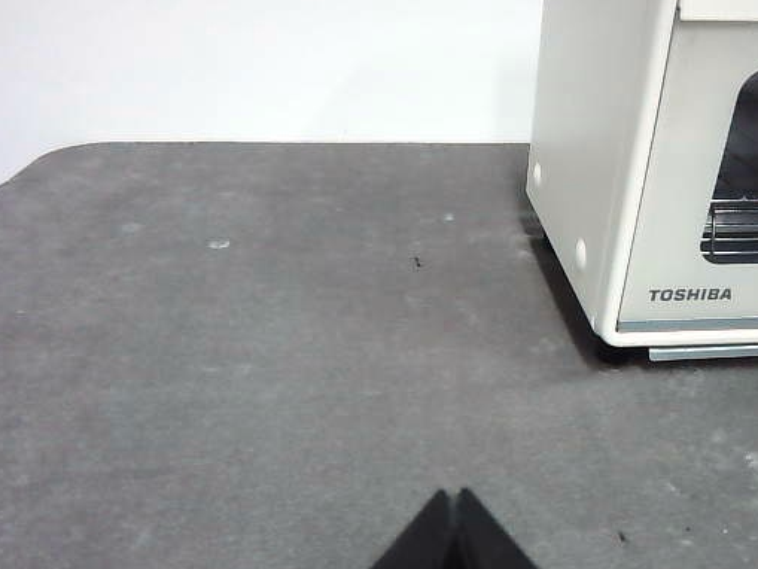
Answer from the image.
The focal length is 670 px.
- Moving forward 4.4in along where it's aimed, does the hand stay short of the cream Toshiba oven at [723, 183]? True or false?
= true
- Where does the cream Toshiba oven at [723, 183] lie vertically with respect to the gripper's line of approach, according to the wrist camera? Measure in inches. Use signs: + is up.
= +1.3
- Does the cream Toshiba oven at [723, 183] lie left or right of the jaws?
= right
